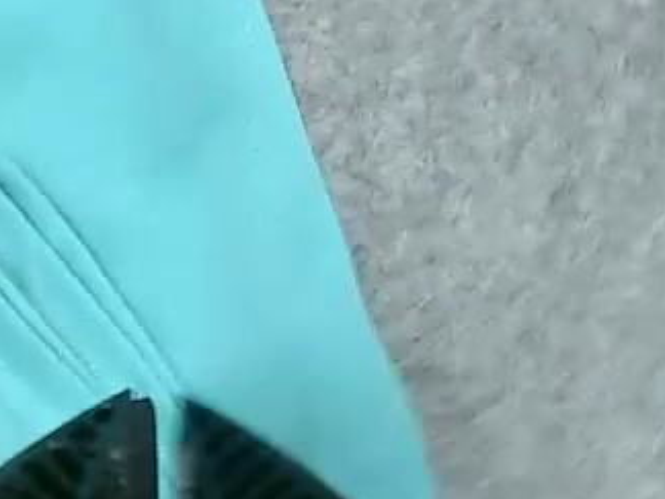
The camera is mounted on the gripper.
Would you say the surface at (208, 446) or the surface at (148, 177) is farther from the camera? the surface at (148, 177)
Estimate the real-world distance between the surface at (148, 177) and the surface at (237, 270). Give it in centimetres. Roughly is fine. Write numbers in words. three centimetres
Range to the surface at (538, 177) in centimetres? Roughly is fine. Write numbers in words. twenty-three centimetres
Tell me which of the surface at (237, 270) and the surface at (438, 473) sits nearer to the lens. the surface at (237, 270)
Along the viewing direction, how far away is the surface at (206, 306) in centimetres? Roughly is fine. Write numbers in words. twenty centimetres
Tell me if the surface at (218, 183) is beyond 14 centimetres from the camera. yep
